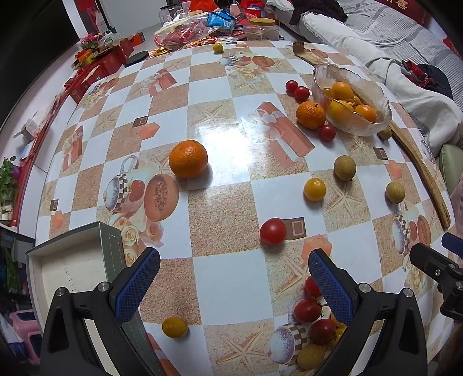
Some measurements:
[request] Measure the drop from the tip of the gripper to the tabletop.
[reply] About 26 mm.
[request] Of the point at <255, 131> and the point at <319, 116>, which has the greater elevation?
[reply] The point at <319, 116>.
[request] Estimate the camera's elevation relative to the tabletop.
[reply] About 160 mm.
